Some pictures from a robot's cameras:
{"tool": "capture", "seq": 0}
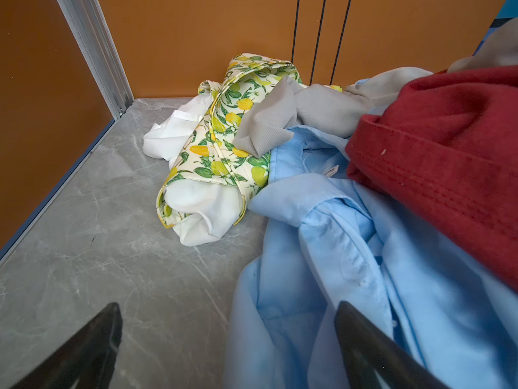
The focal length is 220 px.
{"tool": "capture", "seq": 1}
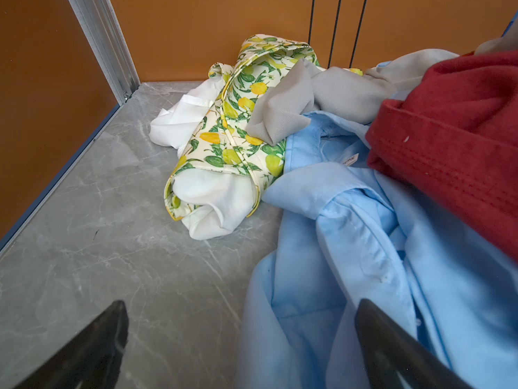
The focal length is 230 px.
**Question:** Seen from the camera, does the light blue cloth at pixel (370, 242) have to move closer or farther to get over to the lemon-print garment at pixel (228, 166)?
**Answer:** farther

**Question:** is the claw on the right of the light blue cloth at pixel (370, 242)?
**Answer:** No.

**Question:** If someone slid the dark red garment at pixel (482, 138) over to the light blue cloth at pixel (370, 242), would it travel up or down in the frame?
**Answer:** down

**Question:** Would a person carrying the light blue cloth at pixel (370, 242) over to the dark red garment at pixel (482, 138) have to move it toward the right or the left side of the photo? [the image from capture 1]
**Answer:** right

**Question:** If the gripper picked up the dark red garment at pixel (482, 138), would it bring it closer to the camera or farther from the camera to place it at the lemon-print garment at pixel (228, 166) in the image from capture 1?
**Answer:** farther

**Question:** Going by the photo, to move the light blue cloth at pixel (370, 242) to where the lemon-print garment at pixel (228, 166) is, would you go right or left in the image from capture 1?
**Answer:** left

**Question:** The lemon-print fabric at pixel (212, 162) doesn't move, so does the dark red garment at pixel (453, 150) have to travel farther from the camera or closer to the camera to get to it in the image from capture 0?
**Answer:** farther

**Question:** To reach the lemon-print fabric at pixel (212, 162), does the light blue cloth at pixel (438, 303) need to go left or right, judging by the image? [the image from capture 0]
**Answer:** left

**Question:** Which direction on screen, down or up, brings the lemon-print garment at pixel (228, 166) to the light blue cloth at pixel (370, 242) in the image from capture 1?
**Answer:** down

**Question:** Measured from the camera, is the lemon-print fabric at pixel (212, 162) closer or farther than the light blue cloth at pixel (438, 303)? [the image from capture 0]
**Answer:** farther

